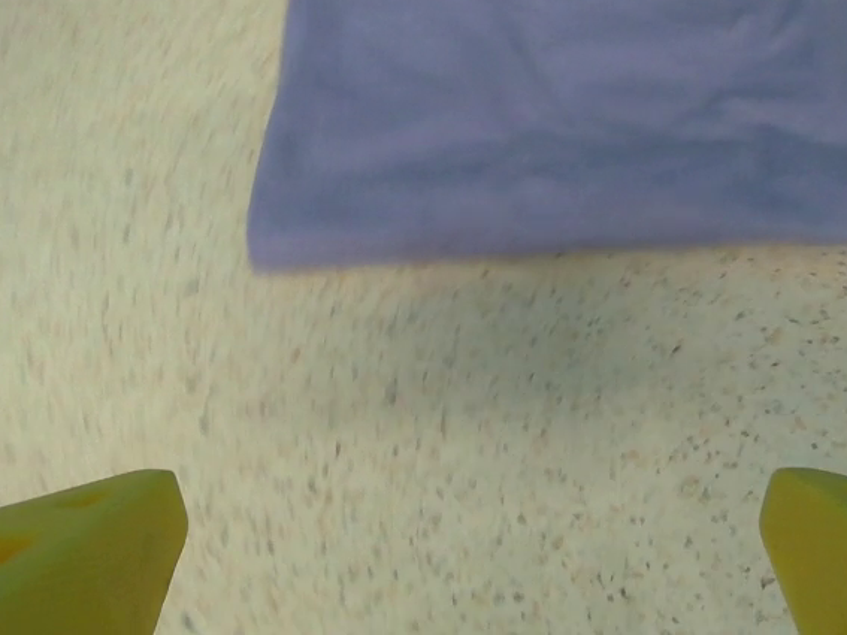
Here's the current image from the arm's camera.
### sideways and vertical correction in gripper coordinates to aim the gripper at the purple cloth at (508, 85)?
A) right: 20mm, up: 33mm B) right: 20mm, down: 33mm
A

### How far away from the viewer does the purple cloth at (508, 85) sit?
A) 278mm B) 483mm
A

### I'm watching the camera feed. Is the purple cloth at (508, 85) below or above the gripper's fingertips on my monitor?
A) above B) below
A

